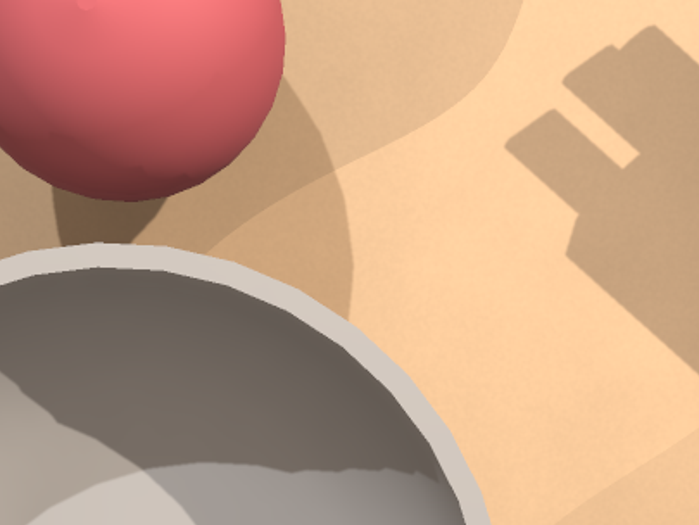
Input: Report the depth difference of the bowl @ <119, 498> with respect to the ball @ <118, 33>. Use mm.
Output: 39mm.
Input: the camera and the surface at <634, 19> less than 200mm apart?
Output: Yes.
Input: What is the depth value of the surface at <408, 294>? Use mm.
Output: 157mm.
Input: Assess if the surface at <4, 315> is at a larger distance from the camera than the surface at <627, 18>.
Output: No.
